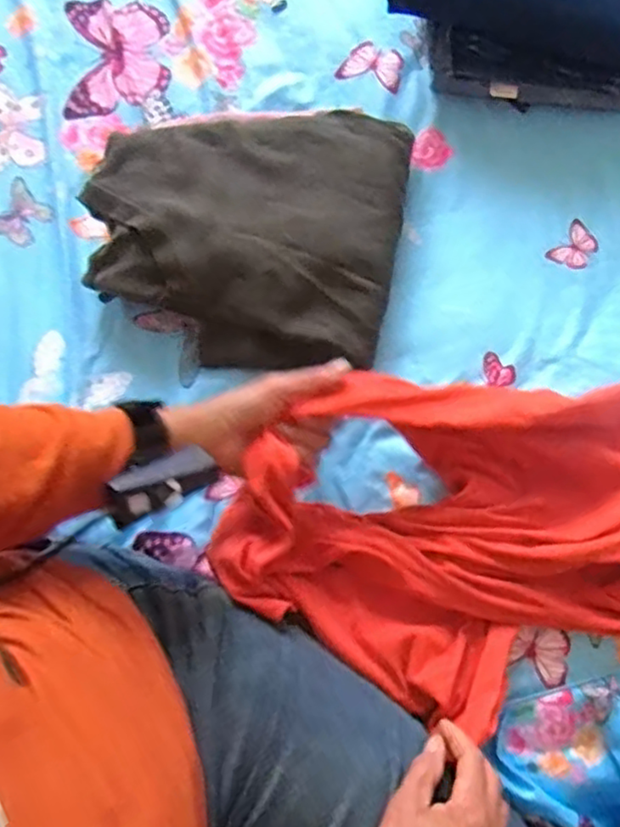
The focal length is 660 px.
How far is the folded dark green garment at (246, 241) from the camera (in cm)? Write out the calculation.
Endpoints: (79, 199), (406, 199)
Real size ≈ 31.2 cm
Size in the image = 406 − 79 = 327 px
Depth = focal length × real size / size in the image = 660 × 31.2 / 327 = 63.0 cm
